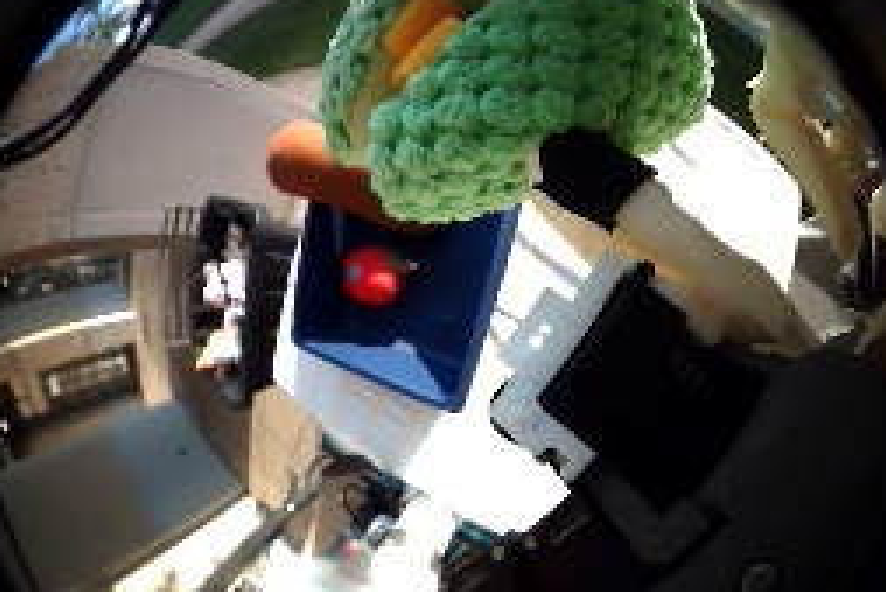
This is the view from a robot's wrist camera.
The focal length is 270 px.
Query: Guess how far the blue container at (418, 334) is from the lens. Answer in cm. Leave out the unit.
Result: 36.3
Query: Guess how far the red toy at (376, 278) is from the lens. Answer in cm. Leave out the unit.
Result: 29.6
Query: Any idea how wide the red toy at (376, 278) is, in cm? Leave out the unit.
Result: 7.2
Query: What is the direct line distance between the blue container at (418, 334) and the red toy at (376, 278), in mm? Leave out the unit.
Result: 103
